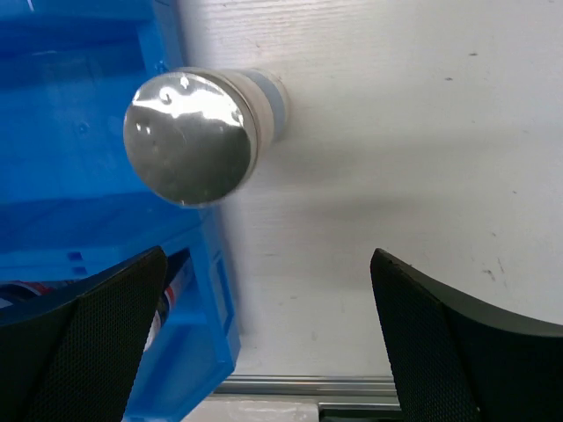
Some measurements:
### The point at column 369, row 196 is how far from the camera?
0.294 meters.

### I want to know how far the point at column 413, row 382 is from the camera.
0.101 meters.

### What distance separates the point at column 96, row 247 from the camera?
0.218 meters.

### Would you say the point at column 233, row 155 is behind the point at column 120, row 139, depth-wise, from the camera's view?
Nope.

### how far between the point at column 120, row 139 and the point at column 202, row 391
0.230 meters.

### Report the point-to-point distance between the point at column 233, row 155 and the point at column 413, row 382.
0.104 meters.

